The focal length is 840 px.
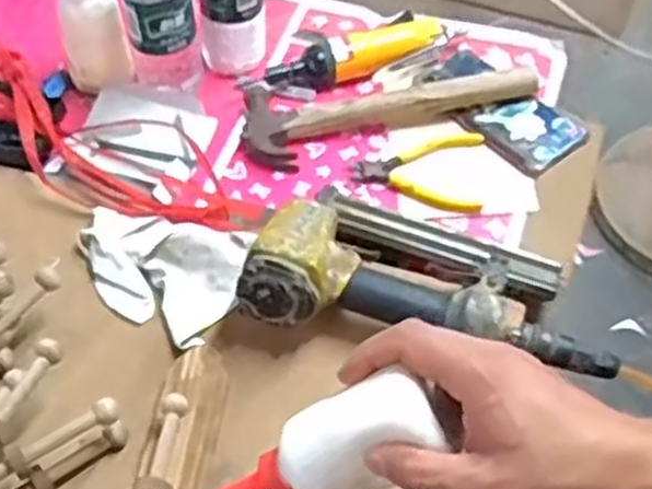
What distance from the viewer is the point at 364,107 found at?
78.6 cm

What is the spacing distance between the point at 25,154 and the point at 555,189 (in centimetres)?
96.1

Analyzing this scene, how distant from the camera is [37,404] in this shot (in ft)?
1.97

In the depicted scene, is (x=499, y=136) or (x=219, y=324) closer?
(x=219, y=324)

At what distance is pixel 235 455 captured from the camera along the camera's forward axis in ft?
1.90

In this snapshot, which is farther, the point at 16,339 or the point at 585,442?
the point at 16,339

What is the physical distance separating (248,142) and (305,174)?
59mm

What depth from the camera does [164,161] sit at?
0.75 m

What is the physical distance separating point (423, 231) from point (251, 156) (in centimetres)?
18.1

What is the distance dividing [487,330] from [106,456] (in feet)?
0.94

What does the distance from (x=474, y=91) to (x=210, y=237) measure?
0.937ft

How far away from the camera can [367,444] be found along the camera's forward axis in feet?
1.43

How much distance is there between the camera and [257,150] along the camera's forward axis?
0.78 metres

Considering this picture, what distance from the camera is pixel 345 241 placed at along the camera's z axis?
2.258 feet

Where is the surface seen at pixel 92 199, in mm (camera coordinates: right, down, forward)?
(-202, -37, 727)

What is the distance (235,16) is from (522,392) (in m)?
0.51

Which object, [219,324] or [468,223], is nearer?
[219,324]

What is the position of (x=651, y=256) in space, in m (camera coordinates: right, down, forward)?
(0.542, 0.027, 1.462)

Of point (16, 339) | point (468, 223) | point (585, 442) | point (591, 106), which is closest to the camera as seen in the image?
point (585, 442)

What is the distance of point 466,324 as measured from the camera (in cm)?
61.0

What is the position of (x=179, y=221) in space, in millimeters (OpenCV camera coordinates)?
(-123, -18, 709)

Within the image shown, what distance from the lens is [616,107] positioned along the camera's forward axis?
5.647 ft

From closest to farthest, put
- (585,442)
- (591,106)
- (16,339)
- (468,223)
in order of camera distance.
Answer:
(585,442) < (16,339) < (468,223) < (591,106)
